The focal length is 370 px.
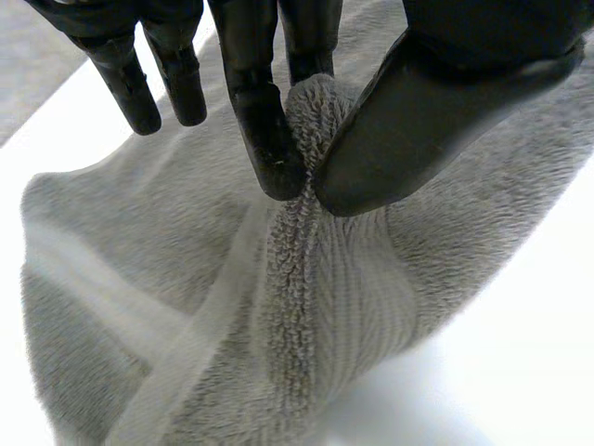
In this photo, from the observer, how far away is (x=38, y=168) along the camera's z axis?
47.0cm

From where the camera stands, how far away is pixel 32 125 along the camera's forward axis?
1.836 feet

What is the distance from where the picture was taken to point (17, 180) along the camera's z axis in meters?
0.473

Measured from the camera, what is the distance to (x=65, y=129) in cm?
50.2

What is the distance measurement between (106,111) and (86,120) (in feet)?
0.106

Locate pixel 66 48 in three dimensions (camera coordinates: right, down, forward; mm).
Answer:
(-379, -291, 591)

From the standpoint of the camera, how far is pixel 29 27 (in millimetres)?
550

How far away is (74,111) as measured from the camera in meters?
0.525

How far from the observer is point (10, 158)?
521 millimetres

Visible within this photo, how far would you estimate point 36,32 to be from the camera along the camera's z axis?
0.558 metres

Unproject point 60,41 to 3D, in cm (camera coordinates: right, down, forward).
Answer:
(-38.4, -29.9, 58.4)

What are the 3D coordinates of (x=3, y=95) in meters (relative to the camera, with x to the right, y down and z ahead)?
(-0.446, -0.198, 0.547)

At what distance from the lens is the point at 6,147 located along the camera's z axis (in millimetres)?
552
